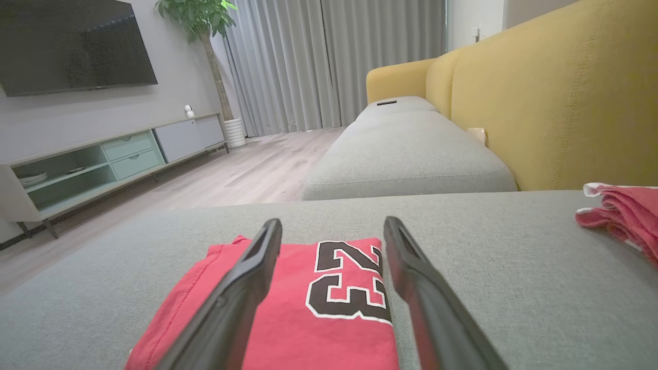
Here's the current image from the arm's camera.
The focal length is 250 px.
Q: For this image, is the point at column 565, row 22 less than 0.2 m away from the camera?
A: no
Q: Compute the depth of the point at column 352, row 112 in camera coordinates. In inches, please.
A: 146.0
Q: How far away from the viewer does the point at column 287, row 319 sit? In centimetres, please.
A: 19.6
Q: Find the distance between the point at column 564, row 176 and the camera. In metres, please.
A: 0.501
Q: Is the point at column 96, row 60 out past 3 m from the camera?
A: no
